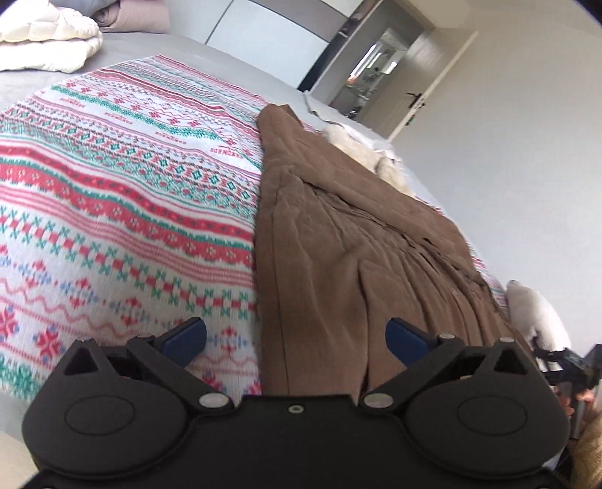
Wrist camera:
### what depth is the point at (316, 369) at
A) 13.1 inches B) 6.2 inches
B

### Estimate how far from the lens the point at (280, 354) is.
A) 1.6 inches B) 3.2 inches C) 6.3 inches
C

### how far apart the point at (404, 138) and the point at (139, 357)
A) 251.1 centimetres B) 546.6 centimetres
A

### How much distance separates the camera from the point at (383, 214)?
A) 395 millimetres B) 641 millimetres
A

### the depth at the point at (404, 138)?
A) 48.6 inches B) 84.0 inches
B

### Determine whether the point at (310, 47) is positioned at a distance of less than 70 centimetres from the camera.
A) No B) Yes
A

